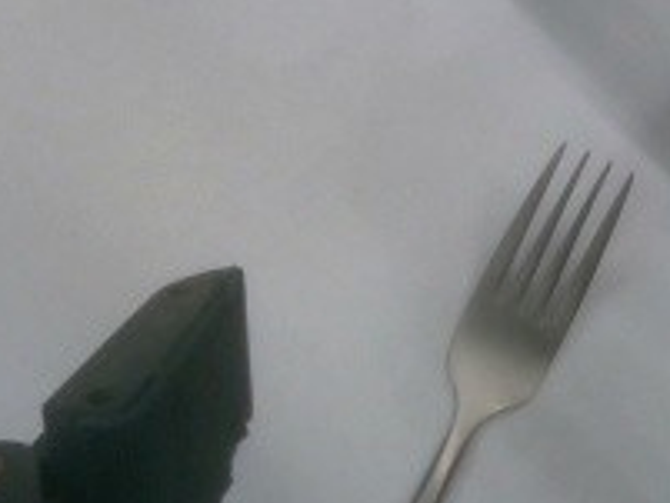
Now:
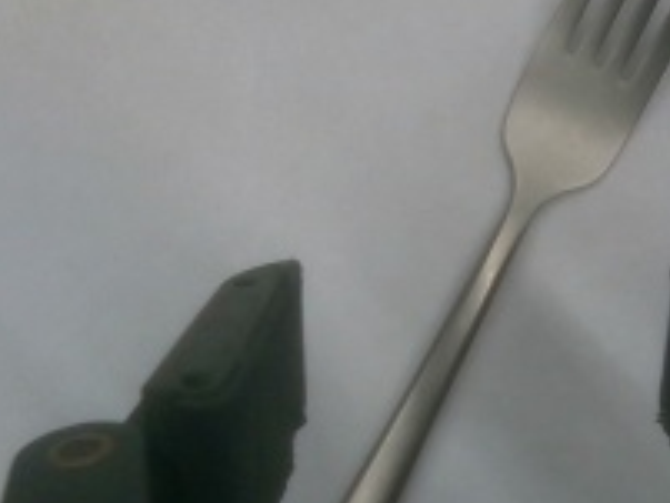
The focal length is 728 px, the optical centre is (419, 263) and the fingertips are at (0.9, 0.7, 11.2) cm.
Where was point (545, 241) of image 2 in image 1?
[485, 451]
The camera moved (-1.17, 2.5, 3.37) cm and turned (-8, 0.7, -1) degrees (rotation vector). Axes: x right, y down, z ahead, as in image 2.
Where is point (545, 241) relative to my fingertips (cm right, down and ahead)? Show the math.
Match in image 1: (485, 451)
Lens distortion: small
Without the rotation = (485, 451) rotated by (8, -0.7, 1) degrees = (472, 347)
Disparity in y = 347 - 241 = 106 px
Pixels from centre = 347 - 263 = 84 px
Depth = (focal length * move down - pixels from centre * move ahead) / disparity = (728 * 2.5 - 84 * 3.37) / 106 = (1820 - 283.08) / 106 = 1536.92 / 106 = 14.5 cm
Right of the camera = (x - centre x) * depth / focal length = (545 - 419) * 14.5 / 728 = 2.5 cm
Down from the camera = (y - centre y) * depth / focal length = (241 - 263) * 14.5 / 728 = -0.4 cm
From the fingertips = (right, down, depth) - fingertips = (2.5, -0.4, 14.5) - (0.9, 0.7, 11.2) = (1.6, -1.1, 3.3) cm
Between the fingers? no
